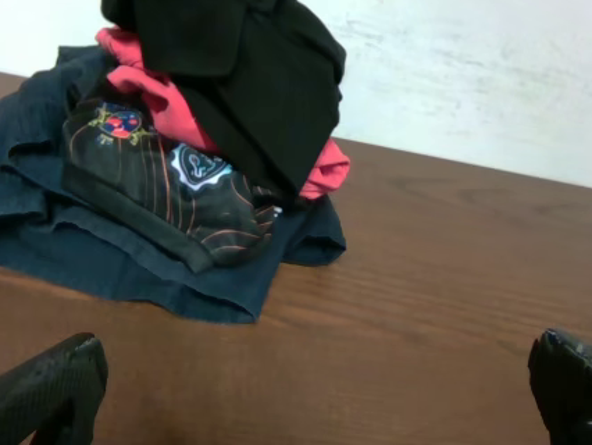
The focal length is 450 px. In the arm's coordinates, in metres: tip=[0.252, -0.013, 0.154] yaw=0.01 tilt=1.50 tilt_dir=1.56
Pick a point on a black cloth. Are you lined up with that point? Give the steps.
Black cloth: at (25, 228)
Where the gripper would land, going straight down: below the image
Offset right in the image: about -0.172 m
Offset up in the image: about 0.189 m
Image right, in the arm's axes = (cos(yaw), sin(yaw)) = (cos(0.01), sin(0.01)) = (1.000, 0.010)
Image up, in the arm's axes = (-sin(yaw), cos(yaw)) = (-0.010, 1.000)
Move = offset right * image right + offset up * image up = -0.172 * (1.000, 0.010) + 0.189 * (-0.010, 1.000) = (-0.174, 0.187) m
Target = tip + move = (0.252, -0.013) + (-0.174, 0.187) = (0.078, 0.174) m
Length of the move = sqrt((-0.174)^2 + 0.187^2) = 0.255 m
Lined up (within 0.02 m)? 0.255 >= 0.02, so no
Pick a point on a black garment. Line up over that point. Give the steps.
Black garment: at (243, 47)
Where the gripper would land, going straight down: below the image
Offset right in the image: about -0.052 m
Offset up in the image: about 0.253 m
Image right, in the arm's axes = (cos(yaw), sin(yaw)) = (cos(0.01), sin(0.01)) = (1.000, 0.010)
Image up, in the arm's axes = (-sin(yaw), cos(yaw)) = (-0.010, 1.000)
Move = offset right * image right + offset up * image up = -0.052 * (1.000, 0.010) + 0.253 * (-0.010, 1.000) = (-0.055, 0.252) m
Target = tip + move = (0.252, -0.013) + (-0.055, 0.252) = (0.197, 0.239) m
Length of the move = sqrt((-0.055)^2 + 0.252^2) = 0.258 m
Already lined up (within 0.02 m)? 0.258 >= 0.02, so no
